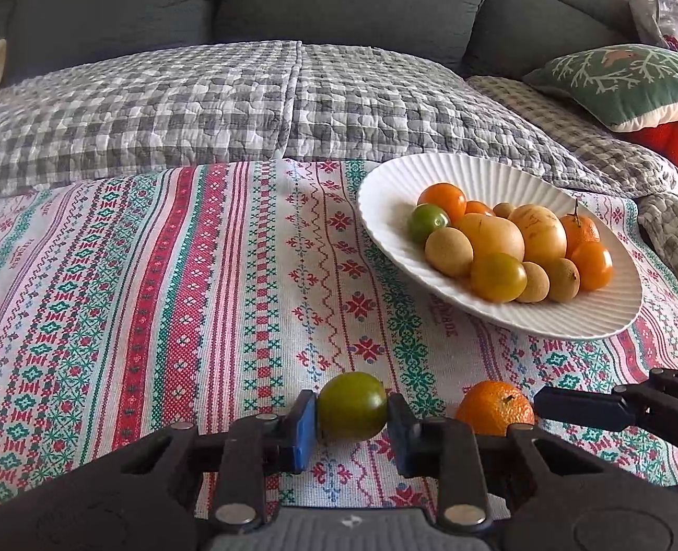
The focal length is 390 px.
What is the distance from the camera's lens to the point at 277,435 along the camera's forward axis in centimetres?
9.8

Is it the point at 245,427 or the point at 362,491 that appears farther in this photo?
the point at 362,491

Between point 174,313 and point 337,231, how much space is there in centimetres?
12.8

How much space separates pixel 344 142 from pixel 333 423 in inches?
11.11

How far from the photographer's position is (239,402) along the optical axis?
0.17 meters

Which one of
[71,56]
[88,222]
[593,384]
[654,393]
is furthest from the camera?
[71,56]

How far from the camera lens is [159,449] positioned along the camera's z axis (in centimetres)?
8.1

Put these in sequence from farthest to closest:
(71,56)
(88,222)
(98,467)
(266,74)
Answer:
1. (71,56)
2. (266,74)
3. (88,222)
4. (98,467)

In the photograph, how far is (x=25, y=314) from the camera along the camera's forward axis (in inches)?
7.51

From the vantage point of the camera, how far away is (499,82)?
2.325 ft

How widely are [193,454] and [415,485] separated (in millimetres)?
105

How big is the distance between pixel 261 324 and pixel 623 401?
0.18 metres

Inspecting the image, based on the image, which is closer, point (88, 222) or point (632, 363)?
point (632, 363)

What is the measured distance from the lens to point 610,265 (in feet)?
0.70

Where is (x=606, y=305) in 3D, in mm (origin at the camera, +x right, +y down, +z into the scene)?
(171, 15, 207)

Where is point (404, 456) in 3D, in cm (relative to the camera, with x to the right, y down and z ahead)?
(1.8, 4.9, 9.8)

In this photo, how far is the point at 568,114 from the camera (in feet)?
1.82

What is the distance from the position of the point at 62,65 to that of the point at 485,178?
908 millimetres

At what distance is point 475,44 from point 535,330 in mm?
823

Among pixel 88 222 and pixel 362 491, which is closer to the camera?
pixel 362 491

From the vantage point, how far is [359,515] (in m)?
0.06

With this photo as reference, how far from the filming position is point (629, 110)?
411 millimetres

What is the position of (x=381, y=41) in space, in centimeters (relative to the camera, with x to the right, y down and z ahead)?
(8.4, -49.5, 71.0)
